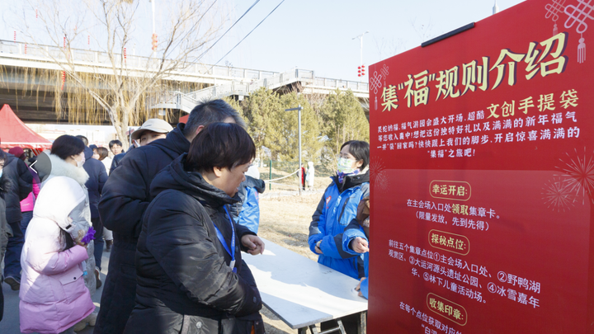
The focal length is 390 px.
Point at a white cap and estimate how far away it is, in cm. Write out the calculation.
Location: (153, 127)
Endpoints: (132, 133), (169, 124)
Size in pixels = sqrt((169 - 132)**2 + (133 - 124)**2) = 38 px
Real size ~ 25.0 cm
Distance from the camera = focal length * real size / size in pixels = 390 * 25.0 / 38 = 256.6 cm
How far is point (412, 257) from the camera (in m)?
1.667
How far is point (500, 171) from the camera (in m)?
1.379
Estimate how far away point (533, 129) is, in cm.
129.8
